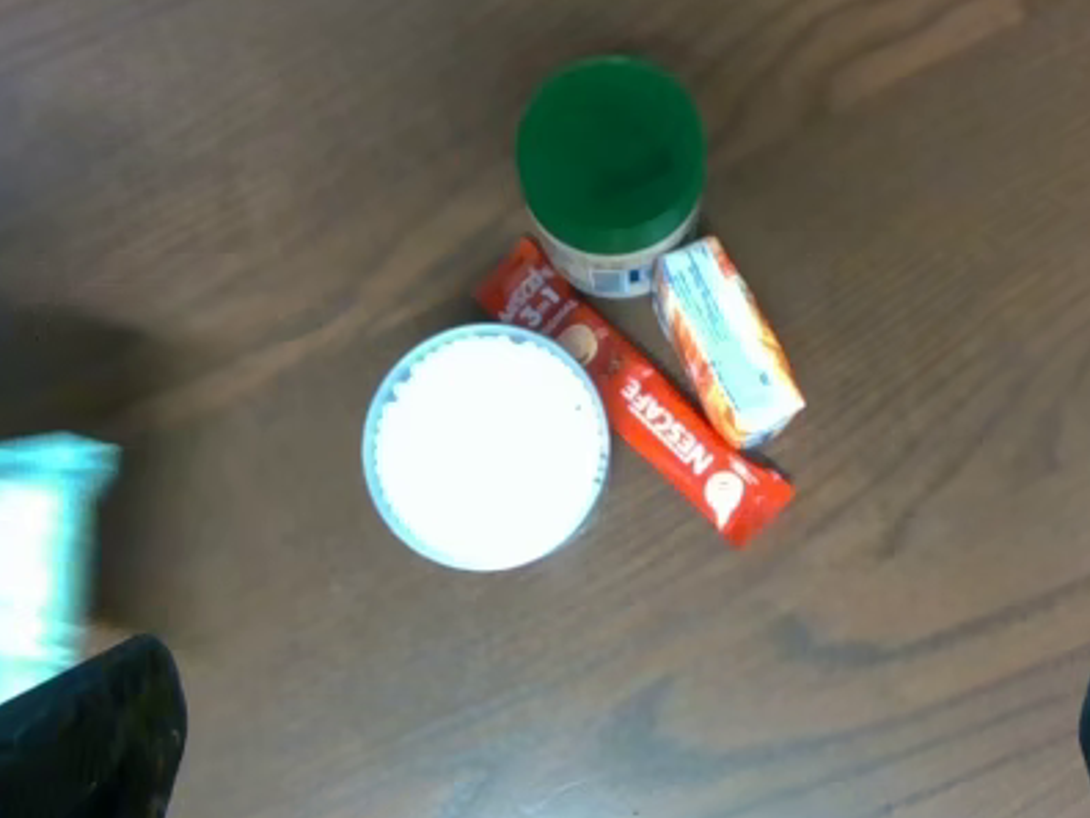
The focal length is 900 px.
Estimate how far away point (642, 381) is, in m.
0.36
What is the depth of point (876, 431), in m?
0.37
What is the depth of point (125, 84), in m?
0.41
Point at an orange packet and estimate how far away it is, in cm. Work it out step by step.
Pixel: (736, 491)
Opposite edges: (501, 266), (770, 522)
Apparent size = sqrt((770 - 501)^2 + (522 - 266)^2) = 371 px
True size: about 15.5 cm
Depth = focal length * true size / apparent size = 900 * 15.5 / 371 = 37.6 cm
